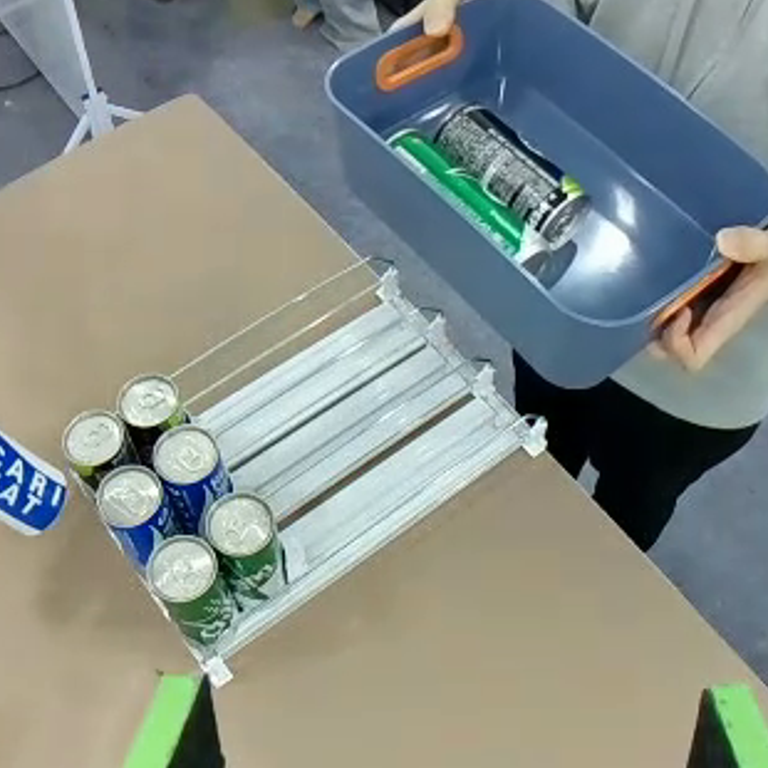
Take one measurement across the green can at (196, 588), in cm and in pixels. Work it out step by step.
Actual span ≈ 4.8 cm
Opposite edges: (167, 609), (220, 571)
Apparent span = √((220 - 167)² + (609 - 571)²) = 65 px
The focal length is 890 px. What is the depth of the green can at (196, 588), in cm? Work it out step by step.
Distance = focal length × actual span / apparent span = 890 × 4.8 / 65 = 65.7 cm
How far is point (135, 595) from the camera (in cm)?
75.8
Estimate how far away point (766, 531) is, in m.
1.849
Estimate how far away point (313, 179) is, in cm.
217.1
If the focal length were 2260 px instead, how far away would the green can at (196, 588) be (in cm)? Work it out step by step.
Distance = focal length × actual span / apparent span = 2260 × 4.8 / 65 = 166.9 cm
